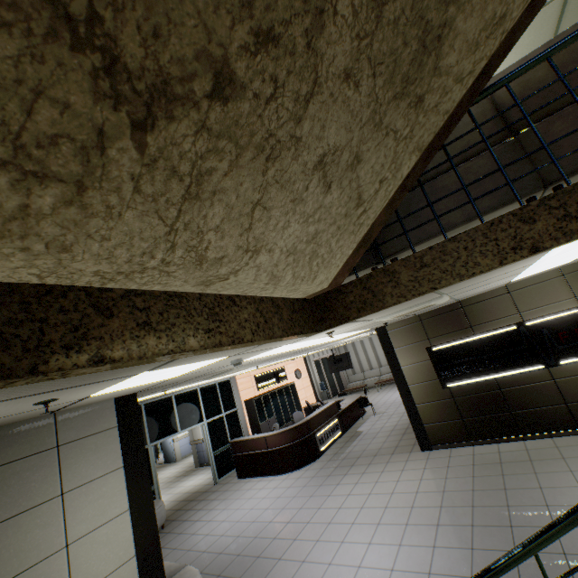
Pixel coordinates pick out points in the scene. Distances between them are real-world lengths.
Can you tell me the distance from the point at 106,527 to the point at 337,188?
4.38m

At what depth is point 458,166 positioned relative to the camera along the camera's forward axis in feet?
7.52

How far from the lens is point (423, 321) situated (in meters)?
7.60

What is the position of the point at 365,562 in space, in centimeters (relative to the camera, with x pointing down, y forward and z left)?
(404, 428, -113)

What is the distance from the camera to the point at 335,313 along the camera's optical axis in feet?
7.86

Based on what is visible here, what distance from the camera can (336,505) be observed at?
20.0 ft

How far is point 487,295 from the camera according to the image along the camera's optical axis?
688 cm

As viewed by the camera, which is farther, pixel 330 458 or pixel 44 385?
pixel 330 458

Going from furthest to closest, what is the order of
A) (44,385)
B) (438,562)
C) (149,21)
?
(438,562)
(44,385)
(149,21)

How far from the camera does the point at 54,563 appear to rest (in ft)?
9.45

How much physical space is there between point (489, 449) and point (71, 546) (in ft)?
25.0

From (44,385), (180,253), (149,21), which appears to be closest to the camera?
(149,21)

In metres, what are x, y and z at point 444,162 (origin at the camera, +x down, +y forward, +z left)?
(-0.99, 2.26, -1.22)

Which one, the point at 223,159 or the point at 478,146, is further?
the point at 478,146

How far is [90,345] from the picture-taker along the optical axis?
101 cm

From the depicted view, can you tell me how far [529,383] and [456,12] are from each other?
757 cm

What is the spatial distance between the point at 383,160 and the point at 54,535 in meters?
4.58

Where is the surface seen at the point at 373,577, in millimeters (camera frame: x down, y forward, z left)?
(3951, 3957, -1156)

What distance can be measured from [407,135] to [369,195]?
1.28 feet

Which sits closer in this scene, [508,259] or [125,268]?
[125,268]

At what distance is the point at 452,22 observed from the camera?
1.36 m

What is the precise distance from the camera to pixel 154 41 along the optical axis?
686 mm

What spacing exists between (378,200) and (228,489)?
1008 cm
